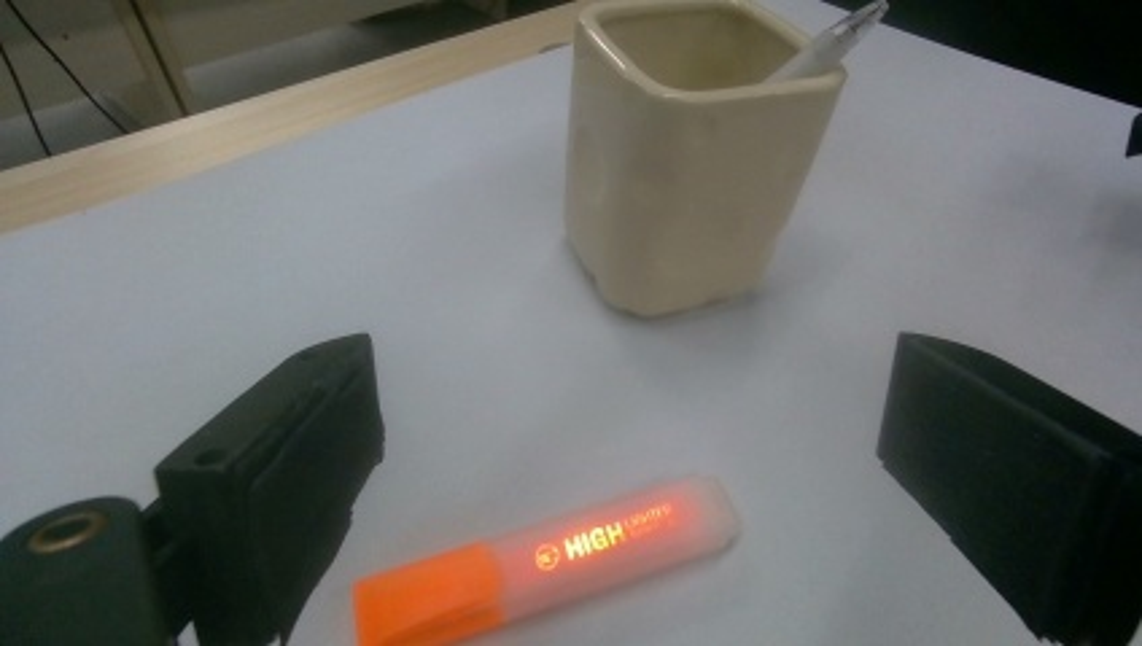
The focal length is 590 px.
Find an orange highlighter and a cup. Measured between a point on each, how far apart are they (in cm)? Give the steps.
Orange highlighter: at (494, 582), depth ≈ 17.1 cm
Cup: at (690, 135), depth ≈ 18.7 cm
Offset in the image plane ≈ 14.9 cm
Depth offset = 18.7 − 17.1 = 1.6 cm
Distance = √(offset in the image plane² + depth offset²) = √(14.9² + 1.6²) = 15.0 cm
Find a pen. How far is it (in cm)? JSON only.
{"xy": [838, 39], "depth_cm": 19.0}
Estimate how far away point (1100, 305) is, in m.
0.29
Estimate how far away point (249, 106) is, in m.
0.40
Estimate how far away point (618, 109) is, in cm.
19.7
